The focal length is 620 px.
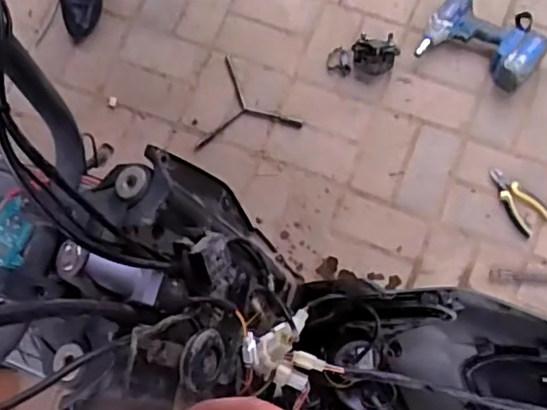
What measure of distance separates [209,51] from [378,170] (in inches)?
18.75

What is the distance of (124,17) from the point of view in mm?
1500

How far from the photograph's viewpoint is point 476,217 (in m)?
1.350

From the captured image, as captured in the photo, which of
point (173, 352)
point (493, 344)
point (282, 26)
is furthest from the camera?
point (282, 26)

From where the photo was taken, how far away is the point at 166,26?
4.887 feet

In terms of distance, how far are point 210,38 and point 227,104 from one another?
17.0 centimetres

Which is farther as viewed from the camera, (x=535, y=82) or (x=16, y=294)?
(x=535, y=82)

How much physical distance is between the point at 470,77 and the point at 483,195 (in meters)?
0.263

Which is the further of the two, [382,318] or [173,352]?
[382,318]

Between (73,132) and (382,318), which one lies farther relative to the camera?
(382,318)

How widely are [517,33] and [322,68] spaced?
41.2cm

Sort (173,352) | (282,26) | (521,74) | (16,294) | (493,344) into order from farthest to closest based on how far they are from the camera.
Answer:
(282,26) > (521,74) > (493,344) > (173,352) > (16,294)

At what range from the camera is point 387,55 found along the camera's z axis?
53.63 inches

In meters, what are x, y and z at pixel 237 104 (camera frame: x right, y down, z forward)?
(-0.082, -0.222, 1.417)

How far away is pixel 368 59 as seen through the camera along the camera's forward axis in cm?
138.1

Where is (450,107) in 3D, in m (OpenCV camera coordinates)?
(0.386, -0.210, 1.389)

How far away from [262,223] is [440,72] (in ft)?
1.673

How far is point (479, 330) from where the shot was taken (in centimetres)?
78.0

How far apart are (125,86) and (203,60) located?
188 millimetres

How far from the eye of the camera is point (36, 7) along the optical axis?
1.519 meters

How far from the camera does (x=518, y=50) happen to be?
1319 mm

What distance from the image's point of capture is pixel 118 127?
1.409 metres

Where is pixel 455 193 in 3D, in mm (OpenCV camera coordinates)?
(395, -22, 1368)
